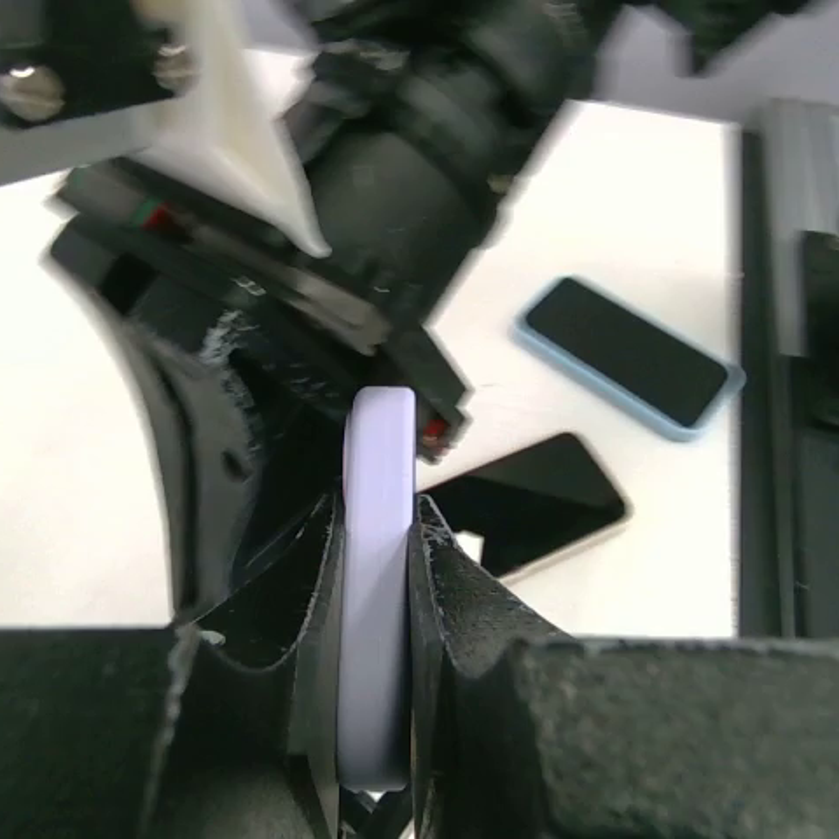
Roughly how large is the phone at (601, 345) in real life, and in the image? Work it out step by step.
Actual size ≈ 14.5 cm
Opposite edges: (532, 307), (715, 409)
Apparent size = √((715 − 532)² + (409 − 307)²) = 210 px
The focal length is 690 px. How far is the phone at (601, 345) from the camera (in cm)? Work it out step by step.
Distance = focal length × actual size ÷ apparent size = 690 × 14.5 ÷ 210 = 47.6 cm
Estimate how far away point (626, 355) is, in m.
0.485
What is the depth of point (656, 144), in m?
0.637
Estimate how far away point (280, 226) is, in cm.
12.6
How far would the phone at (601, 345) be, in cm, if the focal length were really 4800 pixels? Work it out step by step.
Distance = focal length × actual size ÷ apparent size = 4800 × 14.5 ÷ 210 = 331.4 cm
